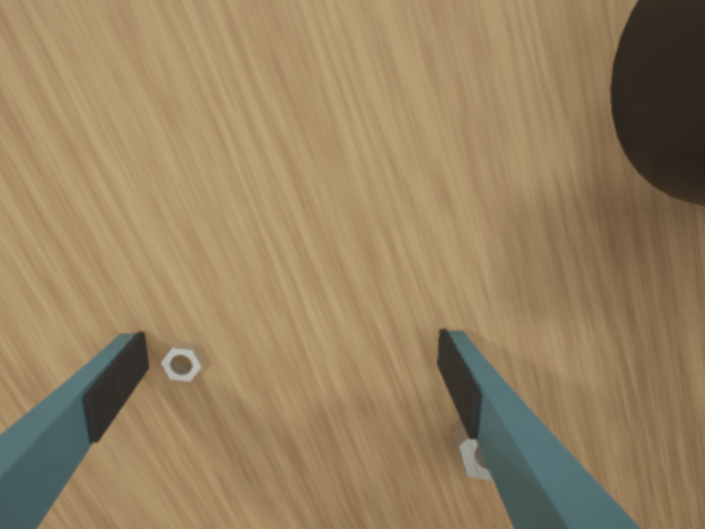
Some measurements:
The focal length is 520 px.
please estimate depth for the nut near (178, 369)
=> 14.6 centimeters
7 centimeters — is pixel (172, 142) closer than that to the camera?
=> nope
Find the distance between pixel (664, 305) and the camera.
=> 15.5 centimeters
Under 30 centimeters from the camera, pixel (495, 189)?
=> yep
